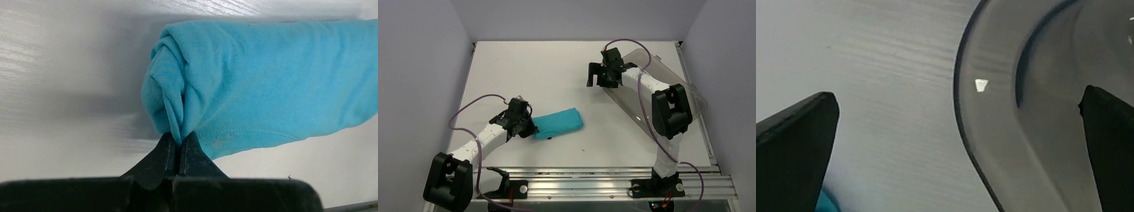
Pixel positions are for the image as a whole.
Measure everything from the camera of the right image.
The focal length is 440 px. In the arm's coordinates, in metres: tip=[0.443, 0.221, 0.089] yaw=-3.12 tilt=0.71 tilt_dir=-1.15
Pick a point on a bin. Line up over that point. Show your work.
Bin: at (991, 56)
Going straight down, the gripper lands at: (998, 59)
Gap right in the image ≈ -0.004 m
Gap up in the image ≈ 0.001 m
Image right, in the arm's axes = (cos(yaw), sin(yaw)) = (cos(-3.12), sin(-3.12)) = (-1.000, -0.022)
Image up, in the arm's axes = (-sin(yaw), cos(yaw)) = (0.022, -1.000)
Move = gap right * image right + gap up * image up = -0.004 * (-1.000, -0.022) + 0.001 * (0.022, -1.000) = (0.004, -0.001) m
Target = tip + move = (0.443, 0.221) + (0.004, -0.001) = (0.447, 0.220) m
Length of the move = sqrt(0.004^2 + (-0.001)^2) = 0.004 m
Lined up already (within 0.02 m)? 0.004 < 0.02, so yes
